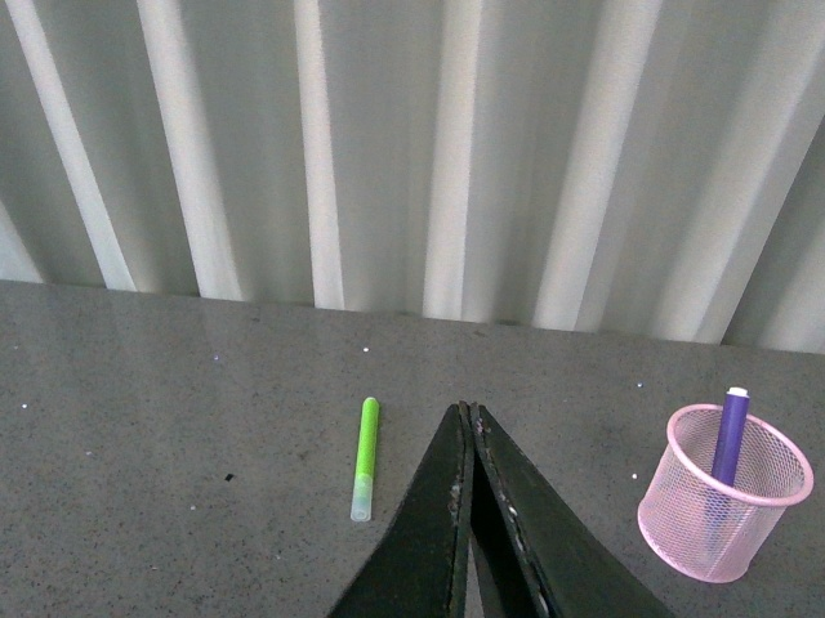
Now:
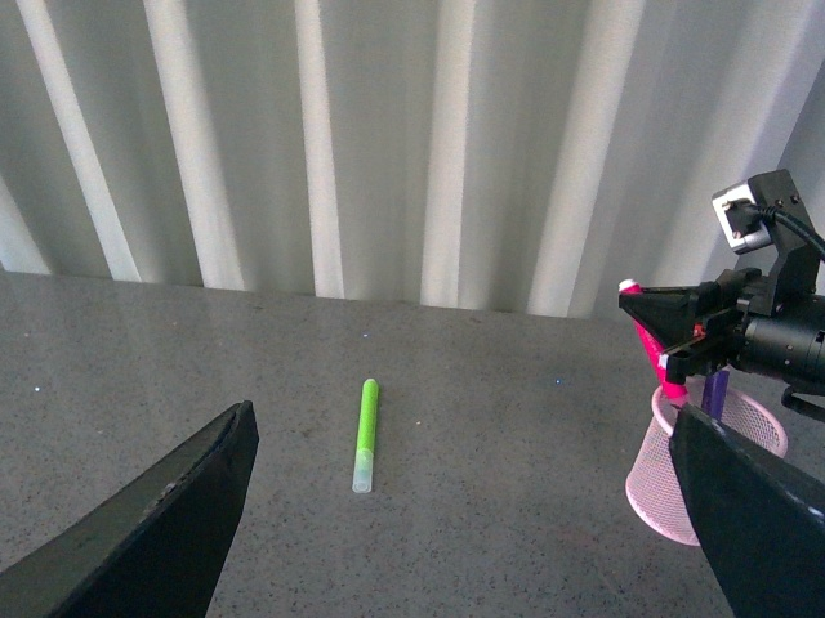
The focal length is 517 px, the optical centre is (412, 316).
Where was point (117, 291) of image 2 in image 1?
[111, 301]
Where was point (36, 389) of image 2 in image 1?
[24, 406]
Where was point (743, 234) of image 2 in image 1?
moved
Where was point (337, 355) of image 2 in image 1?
[336, 371]
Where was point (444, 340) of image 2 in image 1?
[447, 355]
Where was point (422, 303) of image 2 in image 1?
[424, 315]
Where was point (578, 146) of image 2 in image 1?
[587, 155]
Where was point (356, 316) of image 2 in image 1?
[356, 328]
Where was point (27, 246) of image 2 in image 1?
[19, 254]
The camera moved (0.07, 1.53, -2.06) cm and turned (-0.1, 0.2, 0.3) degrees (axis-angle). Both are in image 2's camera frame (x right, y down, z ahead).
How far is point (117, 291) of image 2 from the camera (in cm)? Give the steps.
In image 1: (111, 301)
Lens distortion: small
With the camera's turn undone = (111, 301) rotated by (0.1, -0.2, -0.3) degrees = (108, 302)
Shift in y = 302 - 291 = 11 px
Pixels from centre = 302 - 316 = -14 px
Depth = (focal length * move down - pixels from centre * move ahead) / shift = (517 * 1.53 - (-14) * (-2.06)) / 11 = (791.01 - 28.84) / 11 = 762.17 / 11 = 69.3 cm
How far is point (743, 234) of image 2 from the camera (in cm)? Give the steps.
In image 1: it moved, so can't triangulate
Depth ~ 30.0 cm
